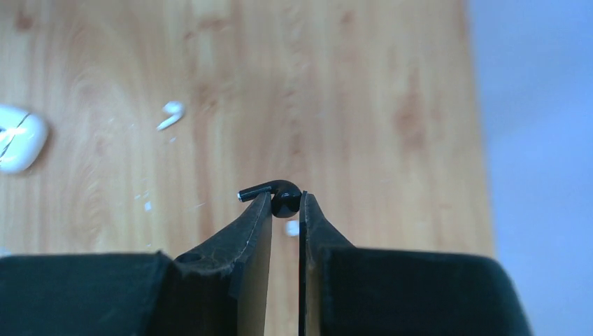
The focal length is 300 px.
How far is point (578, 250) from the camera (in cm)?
37.7
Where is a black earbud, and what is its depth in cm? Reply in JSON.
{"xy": [284, 190], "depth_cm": 14.4}
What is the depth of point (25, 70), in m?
0.27
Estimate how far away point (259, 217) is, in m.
0.11
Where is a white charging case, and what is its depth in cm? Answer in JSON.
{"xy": [23, 127], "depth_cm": 24.6}
